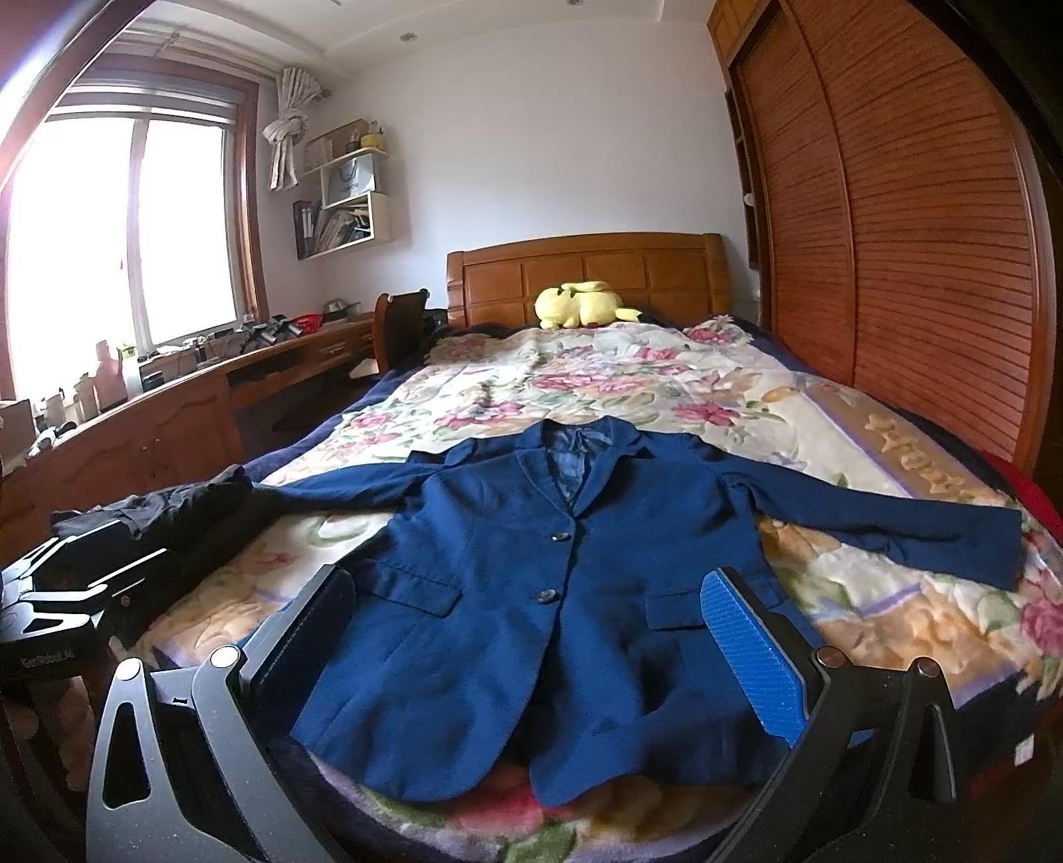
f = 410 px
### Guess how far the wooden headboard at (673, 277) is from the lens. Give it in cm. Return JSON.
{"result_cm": 178.4}

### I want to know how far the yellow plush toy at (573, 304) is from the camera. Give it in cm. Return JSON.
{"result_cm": 167.4}

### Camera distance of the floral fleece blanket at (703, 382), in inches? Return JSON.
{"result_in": 38.7}

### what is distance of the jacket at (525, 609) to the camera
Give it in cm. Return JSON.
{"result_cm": 35.2}

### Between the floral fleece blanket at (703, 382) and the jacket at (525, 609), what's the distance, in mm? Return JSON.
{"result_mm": 835}

